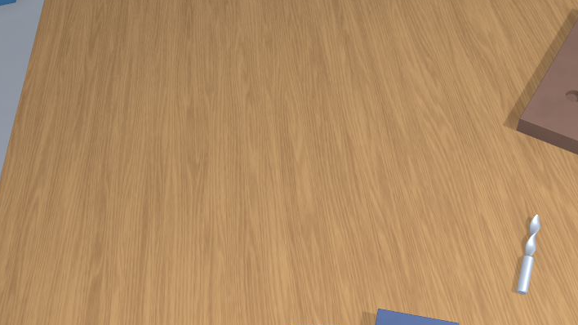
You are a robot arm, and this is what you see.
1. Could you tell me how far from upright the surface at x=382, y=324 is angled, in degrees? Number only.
90
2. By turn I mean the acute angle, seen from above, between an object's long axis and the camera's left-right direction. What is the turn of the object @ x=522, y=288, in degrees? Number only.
67
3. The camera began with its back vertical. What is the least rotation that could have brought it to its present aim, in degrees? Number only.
55
